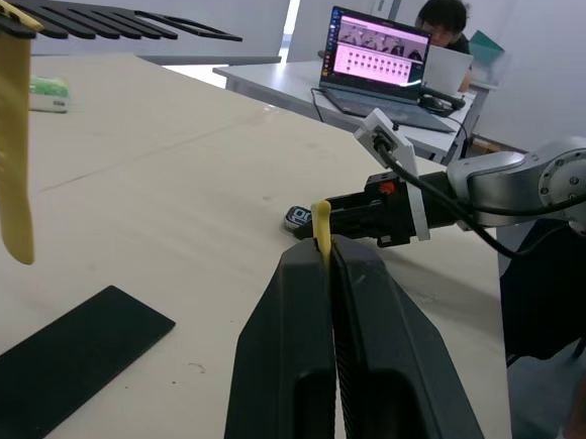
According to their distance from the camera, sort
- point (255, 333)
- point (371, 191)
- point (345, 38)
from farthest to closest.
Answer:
point (345, 38) → point (371, 191) → point (255, 333)

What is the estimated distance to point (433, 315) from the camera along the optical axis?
322 millimetres

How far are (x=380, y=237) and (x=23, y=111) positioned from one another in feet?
0.909

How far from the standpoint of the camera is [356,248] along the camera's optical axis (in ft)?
0.278

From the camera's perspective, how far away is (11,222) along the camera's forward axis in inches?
6.11

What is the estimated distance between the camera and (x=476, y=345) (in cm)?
30.4

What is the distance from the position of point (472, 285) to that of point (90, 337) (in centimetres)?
32.3

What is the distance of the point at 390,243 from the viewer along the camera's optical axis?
347mm

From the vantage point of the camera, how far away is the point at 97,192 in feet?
1.200

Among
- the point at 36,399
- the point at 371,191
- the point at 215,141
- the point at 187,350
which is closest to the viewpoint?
the point at 36,399

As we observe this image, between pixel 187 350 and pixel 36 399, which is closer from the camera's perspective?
pixel 36 399

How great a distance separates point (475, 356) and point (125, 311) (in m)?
0.249

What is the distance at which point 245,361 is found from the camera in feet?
0.211

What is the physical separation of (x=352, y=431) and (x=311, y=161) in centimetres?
50.4

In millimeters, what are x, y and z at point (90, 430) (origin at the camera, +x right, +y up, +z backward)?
(-98, -102, -190)

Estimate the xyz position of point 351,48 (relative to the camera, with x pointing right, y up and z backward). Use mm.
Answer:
(202, 601, -1371)

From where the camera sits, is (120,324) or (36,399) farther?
(120,324)

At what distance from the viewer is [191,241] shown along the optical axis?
333mm

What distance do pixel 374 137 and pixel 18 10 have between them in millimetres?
263

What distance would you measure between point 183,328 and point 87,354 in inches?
2.21

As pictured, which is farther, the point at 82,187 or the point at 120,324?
the point at 82,187

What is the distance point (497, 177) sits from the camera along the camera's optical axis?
1.014 ft

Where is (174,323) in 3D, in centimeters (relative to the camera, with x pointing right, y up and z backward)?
(-7.6, -6.6, -25.2)
